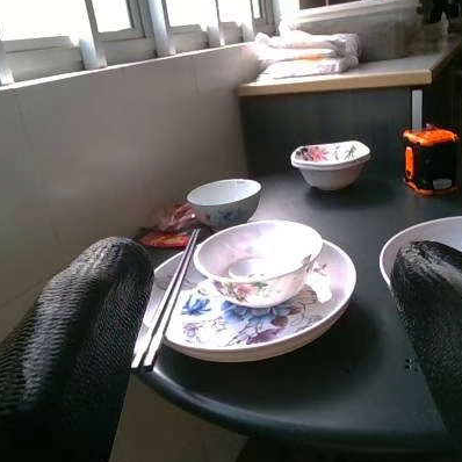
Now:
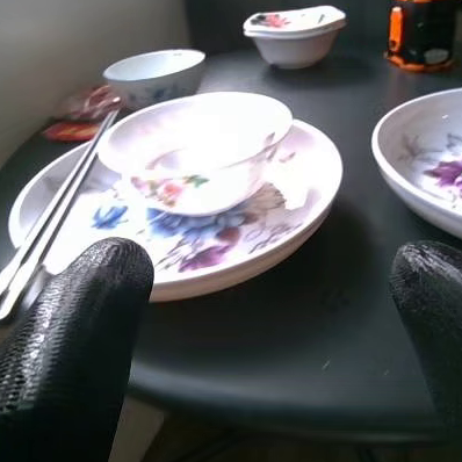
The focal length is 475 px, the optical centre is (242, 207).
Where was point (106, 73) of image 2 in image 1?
[188, 198]
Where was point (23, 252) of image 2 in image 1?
[152, 329]
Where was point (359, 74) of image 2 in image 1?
[381, 197]
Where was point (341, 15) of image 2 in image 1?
[367, 151]
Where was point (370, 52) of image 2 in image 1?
[393, 176]
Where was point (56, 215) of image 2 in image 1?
[168, 306]
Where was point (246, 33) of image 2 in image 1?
[292, 163]
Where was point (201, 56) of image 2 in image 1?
[258, 186]
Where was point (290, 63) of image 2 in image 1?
[327, 186]
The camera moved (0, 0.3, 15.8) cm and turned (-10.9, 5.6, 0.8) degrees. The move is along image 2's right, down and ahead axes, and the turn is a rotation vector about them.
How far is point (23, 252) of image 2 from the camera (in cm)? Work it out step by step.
Match in image 1: (152, 329)
Lens distortion: small
Without the rotation = (152, 329) rotated by (10.9, -5.6, -0.8) degrees = (107, 239)
Parallax in x = 107 - 23 = 84 px
Pixels from centre = 107 - 242 = -135 px
Depth = (focal length × move right - pixels from centre × move ahead) / parallax = (475 × 0 - (-135) × 15.8) / 84 = (0 - (-2133)) / 84 = 2133 / 84 = 25.4 cm
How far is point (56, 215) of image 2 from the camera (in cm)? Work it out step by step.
Match in image 1: (168, 306)
Lens distortion: small
Without the rotation = (168, 306) rotated by (10.9, -5.6, -0.8) degrees = (122, 217)
Parallax in x = 122 - 56 = 66 px
Pixels from centre = 122 - 242 = -120 px
Depth = (focal length × move right - pixels from centre × move ahead) / parallax = (475 × 0 - (-120) × 15.8) / 66 = (0 - (-1896)) / 66 = 1896 / 66 = 28.7 cm
